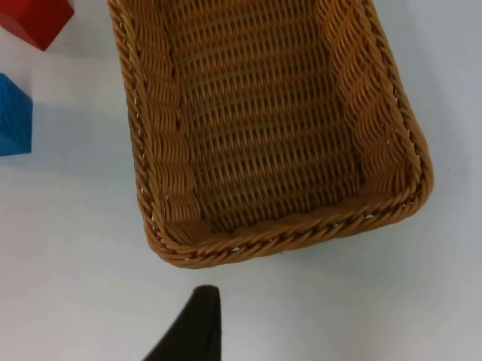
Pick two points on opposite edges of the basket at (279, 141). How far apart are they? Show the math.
Physical span ≈ 18.9 cm
Edges: (131, 137), (406, 97)
Span in pixels = √((406 − 131)² + (137 − 97)²) = 278 px
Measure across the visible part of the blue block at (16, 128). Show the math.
Physical span ≈ 5.4 cm
Edges: (16, 86), (16, 153)
Span in pixels = 153 − 86 = 67 px
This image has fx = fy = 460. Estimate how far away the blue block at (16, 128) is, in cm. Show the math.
Depth = focal length × physical span / span in pixels = 460 × 5.4 / 67 = 37.1 cm
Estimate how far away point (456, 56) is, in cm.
39.0
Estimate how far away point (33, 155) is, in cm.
38.3
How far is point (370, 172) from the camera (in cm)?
34.6
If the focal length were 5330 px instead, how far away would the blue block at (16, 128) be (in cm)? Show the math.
Depth = focal length × physical span / span in pixels = 5330 × 5.4 / 67 = 429.6 cm
